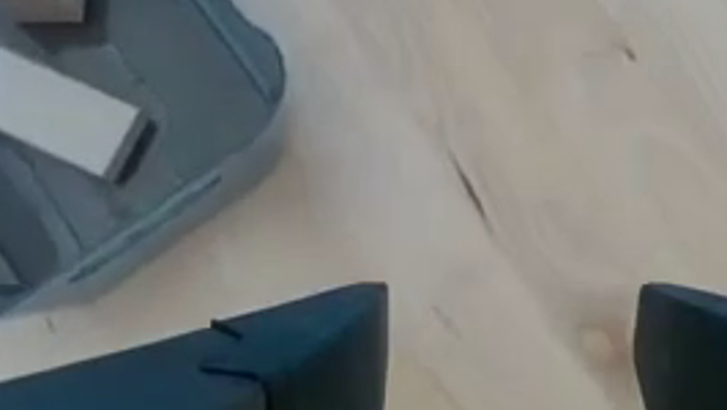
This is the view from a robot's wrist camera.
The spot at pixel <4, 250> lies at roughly 35.8 centimetres from the camera.
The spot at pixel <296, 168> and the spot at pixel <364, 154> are 2.8 centimetres apart.
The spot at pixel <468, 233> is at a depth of 35.2 centimetres.
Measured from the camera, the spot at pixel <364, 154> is 35.9 centimetres away.
